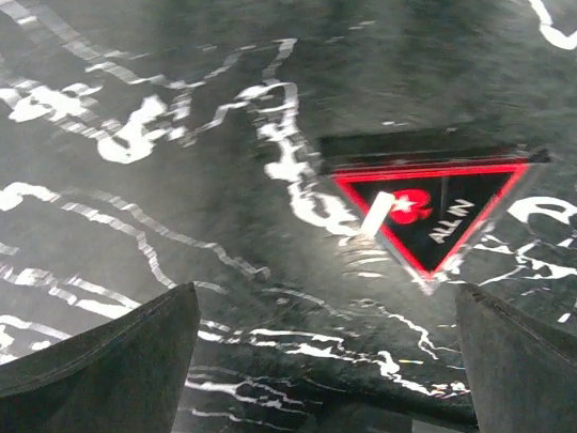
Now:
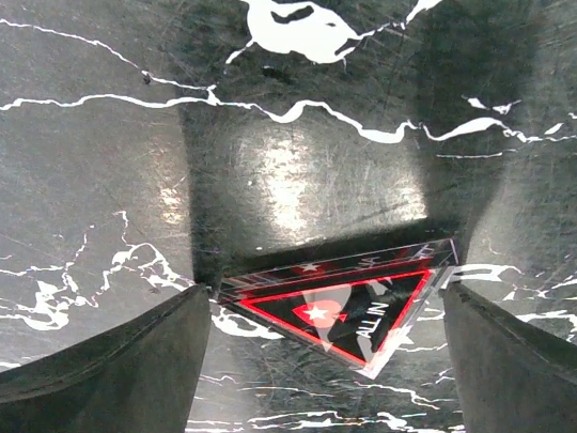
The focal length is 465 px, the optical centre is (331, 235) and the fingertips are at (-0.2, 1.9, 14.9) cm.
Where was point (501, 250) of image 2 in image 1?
out of view
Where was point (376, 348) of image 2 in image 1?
[439, 260]
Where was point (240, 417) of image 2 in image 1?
[245, 325]
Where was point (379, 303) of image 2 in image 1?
[465, 200]
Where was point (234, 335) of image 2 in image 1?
[302, 219]
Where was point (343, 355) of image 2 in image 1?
[409, 260]
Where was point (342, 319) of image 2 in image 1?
[424, 215]
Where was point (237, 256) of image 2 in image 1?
[362, 127]
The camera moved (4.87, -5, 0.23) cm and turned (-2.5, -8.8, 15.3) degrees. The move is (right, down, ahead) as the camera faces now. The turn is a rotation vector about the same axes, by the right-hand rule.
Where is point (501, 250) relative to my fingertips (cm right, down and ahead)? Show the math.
In image 1: out of view, so can't triangulate
Estimated depth ≈ 13.5 cm
Right of the camera = (x - centre x) · depth / focal length = (501 - 331) · 13.5 / 465 = 4.9 cm
Down from the camera = (y - centre y) · depth / focal length = (250 - 235) · 13.5 / 465 = 0.4 cm
From the fingertips = (right, down, depth) - fingertips = (4.9, 0.4, 13.5) - (-0.2, 1.9, 14.9) = (5.1, -1.5, -1.4) cm
Between the fingers? no
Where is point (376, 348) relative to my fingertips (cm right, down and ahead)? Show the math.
In image 1: (439, 260)
Lens distortion: small
With the camera's turn undone = (439, 260) rotated by (2.5, 8.8, -15.3) degrees = (517, 200)
Disparity in y = 200 - 348 = -148 px
Pixels from centre = 200 - 235 = -35 px
Depth = (focal length · move down - pixels from centre · move ahead) / disparity = (465 · (-5) - (-35) · 0.23) / (-148) = (-2325 - (-8.05)) / (-148) = -2316.95 / (-148) = 15.7 cm
Right of the camera = (x - centre x) · depth / focal length = (376 - 331) · 15.7 / 465 = 1.5 cm
Down from the camera = (y - centre y) · depth / focal length = (348 - 235) · 15.7 / 465 = 3.8 cm
From the fingertips = (right, down, depth) - fingertips = (1.5, 3.8, 15.7) - (-0.2, 1.9, 14.9) = (1.7, 1.9, 0.8) cm
Between the fingers? maybe
